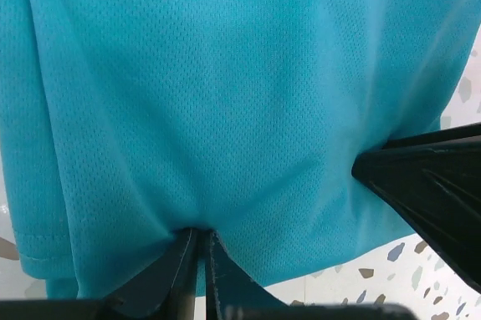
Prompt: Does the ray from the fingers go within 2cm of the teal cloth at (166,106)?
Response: No.

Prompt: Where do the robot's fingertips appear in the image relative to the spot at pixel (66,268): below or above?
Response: In the image, the robot's fingertips are above the spot at pixel (66,268).

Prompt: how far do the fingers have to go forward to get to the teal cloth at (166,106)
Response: Close to 1.7cm.

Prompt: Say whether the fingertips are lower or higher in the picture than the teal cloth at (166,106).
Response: The fingertips are lower in the picture.

